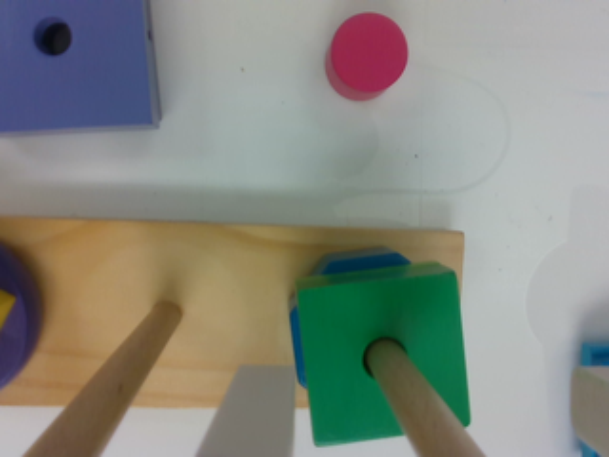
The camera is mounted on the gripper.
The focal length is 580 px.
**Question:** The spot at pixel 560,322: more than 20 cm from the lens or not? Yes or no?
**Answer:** yes

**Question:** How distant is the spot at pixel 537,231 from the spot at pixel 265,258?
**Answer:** My estimate is 13.9 cm.

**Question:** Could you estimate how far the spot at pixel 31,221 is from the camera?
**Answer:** About 26.5 cm from the camera.

